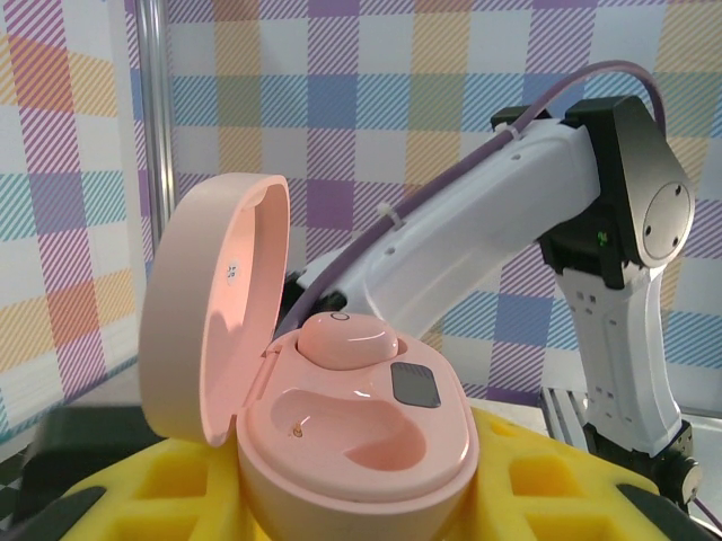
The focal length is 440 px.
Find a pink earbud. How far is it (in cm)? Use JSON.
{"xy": [340, 340], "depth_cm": 8.9}
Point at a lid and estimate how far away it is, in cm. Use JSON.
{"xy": [196, 357], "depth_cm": 5.6}
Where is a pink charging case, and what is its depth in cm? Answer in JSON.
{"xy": [350, 461], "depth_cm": 6.0}
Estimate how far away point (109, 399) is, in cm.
68.5
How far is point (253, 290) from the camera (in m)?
0.10
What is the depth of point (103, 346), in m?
0.77
